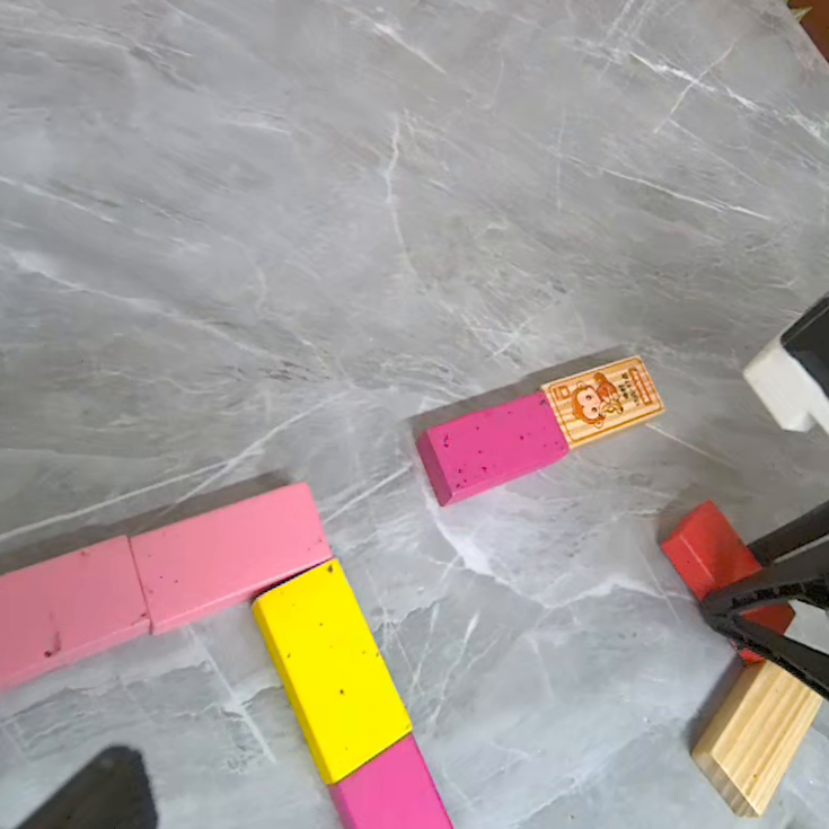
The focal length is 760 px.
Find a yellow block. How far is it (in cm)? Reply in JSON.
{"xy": [340, 686], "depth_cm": 25.1}
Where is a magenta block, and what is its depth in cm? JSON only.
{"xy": [490, 446], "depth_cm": 31.3}
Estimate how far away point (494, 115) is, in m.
0.421
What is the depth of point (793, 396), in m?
0.270
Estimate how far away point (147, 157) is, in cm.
32.2
